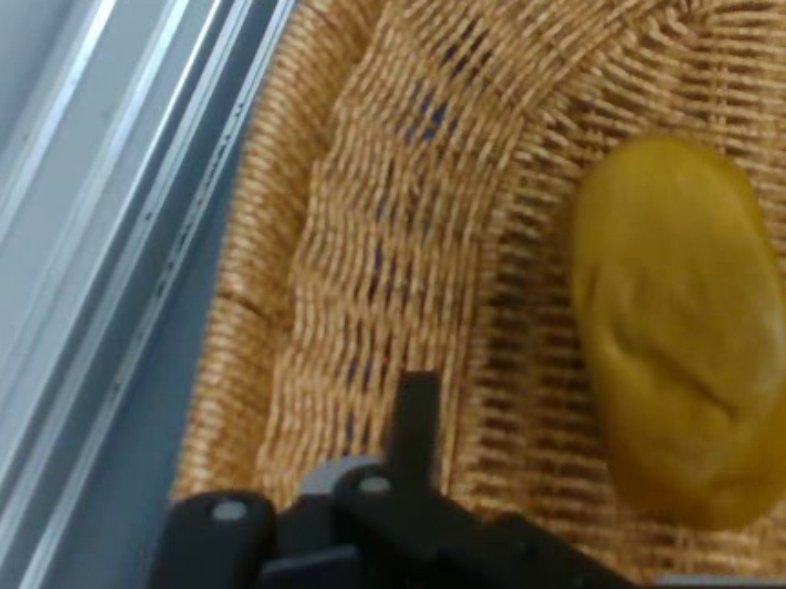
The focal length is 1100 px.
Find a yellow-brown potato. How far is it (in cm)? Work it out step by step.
Location: (688, 327)
Edges: (644, 137), (736, 528)
Size in pixels = √((736 - 644)² + (528 - 137)²) = 402 px
Actual size ≈ 8.8 cm
Distance from the camera = focal length · actual size / size in pixels = 1100 · 8.8 / 402 = 24.1 cm
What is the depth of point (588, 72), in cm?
31.1
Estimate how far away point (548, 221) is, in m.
0.304
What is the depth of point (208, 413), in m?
0.232
